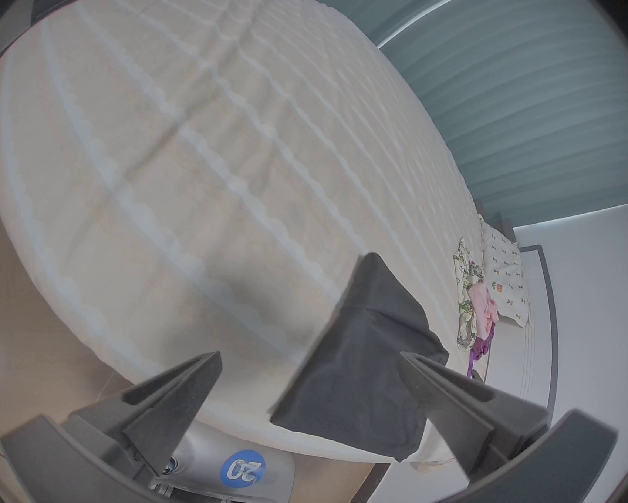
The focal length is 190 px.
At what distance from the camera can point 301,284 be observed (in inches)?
7.10

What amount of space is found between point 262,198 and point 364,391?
0.223 metres

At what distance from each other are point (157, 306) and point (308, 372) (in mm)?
131

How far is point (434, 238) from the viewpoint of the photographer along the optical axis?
0.422 m

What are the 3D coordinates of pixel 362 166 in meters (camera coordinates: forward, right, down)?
(0.286, 0.077, -0.134)

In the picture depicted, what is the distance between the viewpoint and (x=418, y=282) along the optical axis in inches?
12.99

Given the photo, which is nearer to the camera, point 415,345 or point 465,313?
point 415,345

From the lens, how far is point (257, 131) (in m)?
0.181

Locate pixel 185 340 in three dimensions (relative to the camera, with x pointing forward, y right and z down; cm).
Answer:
(11.0, -9.1, 6.2)

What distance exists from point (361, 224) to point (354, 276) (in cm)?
7.2

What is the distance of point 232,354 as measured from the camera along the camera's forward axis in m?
0.128

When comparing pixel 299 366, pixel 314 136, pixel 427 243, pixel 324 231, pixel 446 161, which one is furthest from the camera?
pixel 446 161

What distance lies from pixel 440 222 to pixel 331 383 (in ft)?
1.674

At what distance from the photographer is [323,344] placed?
0.543ft

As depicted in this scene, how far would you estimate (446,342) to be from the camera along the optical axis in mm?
393

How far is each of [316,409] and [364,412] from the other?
7.1 cm

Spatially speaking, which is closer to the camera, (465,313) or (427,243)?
(427,243)

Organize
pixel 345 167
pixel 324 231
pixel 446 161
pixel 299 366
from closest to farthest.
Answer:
pixel 299 366, pixel 324 231, pixel 345 167, pixel 446 161

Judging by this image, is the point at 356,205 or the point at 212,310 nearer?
the point at 212,310

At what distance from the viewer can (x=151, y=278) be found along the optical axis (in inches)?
4.15

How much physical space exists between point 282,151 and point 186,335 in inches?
7.75

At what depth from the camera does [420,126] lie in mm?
625

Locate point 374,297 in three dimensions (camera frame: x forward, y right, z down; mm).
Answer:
(191, 64, 48)
